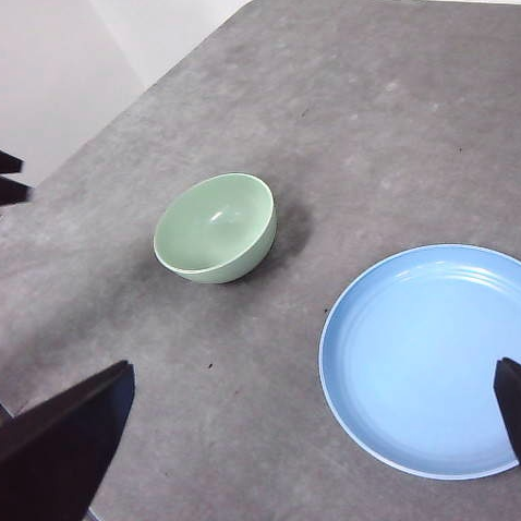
> Gripper needs to go left or right to reach the blue plate at 452,356?
right
> Tell me the along-axis distance from the gripper's tips to the blue plate at 452,356.
around 246 millimeters
